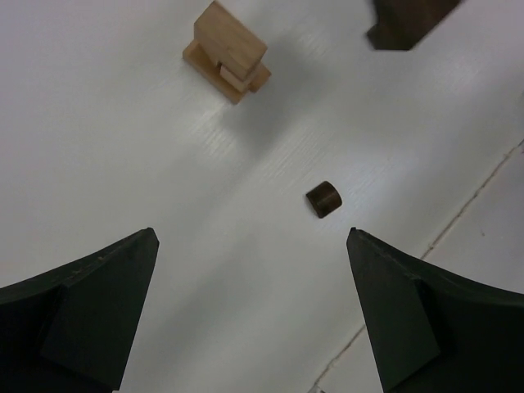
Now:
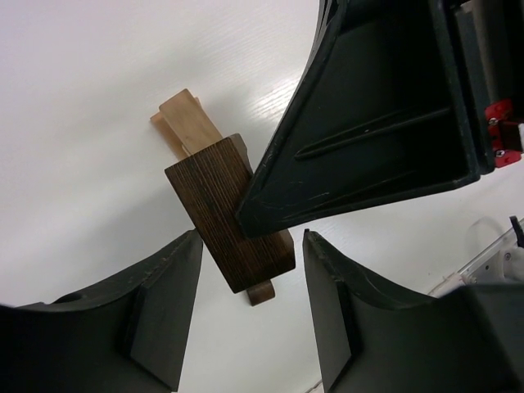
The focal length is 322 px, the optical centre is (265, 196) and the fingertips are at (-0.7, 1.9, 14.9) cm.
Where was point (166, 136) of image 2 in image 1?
[202, 66]
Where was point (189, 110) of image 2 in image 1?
[221, 19]
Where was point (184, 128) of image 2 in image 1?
[222, 39]
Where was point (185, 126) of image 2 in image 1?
[222, 37]
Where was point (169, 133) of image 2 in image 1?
[204, 60]
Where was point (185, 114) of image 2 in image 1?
[218, 23]
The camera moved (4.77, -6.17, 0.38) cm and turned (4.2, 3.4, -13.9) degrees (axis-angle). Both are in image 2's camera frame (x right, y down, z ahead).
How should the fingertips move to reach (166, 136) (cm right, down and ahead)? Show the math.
Same point in image 1: (202, 66)
Lens distortion: small
Corrected for the turn = (202, 66) rotated by (-4.2, -3.4, 13.9) degrees = (214, 78)
Parallax in y = 78 - 136 = -58 px
Pixels from centre = 78 - 196 = -118 px
Depth = (focal length × move down - pixels from centre × move ahead) / parallax = (322 × (-6.17) - (-118) × 0.38) / (-58) = (-1986.74 - (-44.84)) / (-58) = -1941.9 / (-58) = 33.5 cm
Right of the camera = (x - centre x) × depth / focal length = (166 - 265) × 33.5 / 322 = -10.3 cm
Down from the camera = (y - centre y) × depth / focal length = (136 - 196) × 33.5 / 322 = -6.2 cm
From the fingertips = (right, down, depth) - fingertips = (-10.3, -6.2, 33.5) - (-0.7, 1.9, 14.9) = (-9.6, -8.1, 18.6) cm
Between the fingers? no
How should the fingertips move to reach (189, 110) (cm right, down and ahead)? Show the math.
Same point in image 1: (221, 19)
Lens distortion: small
Corrected for the turn = (221, 19) rotated by (-4.2, -3.4, 13.9) degrees = (243, 40)
Parallax in y = 40 - 110 = -70 px
Pixels from centre = 40 - 196 = -156 px
Depth = (focal length × move down - pixels from centre × move ahead) / parallax = (322 × (-6.17) - (-156) × 0.38) / (-70) = (-1986.74 - (-59.28)) / (-70) = -1927.46 / (-70) = 27.5 cm
Right of the camera = (x - centre x) × depth / focal length = (189 - 265) × 27.5 / 322 = -6.5 cm
Down from the camera = (y - centre y) × depth / focal length = (110 - 196) × 27.5 / 322 = -7.3 cm
From the fingertips = (right, down, depth) - fingertips = (-6.5, -7.3, 27.5) - (-0.7, 1.9, 14.9) = (-5.8, -9.2, 12.6) cm
Between the fingers? no
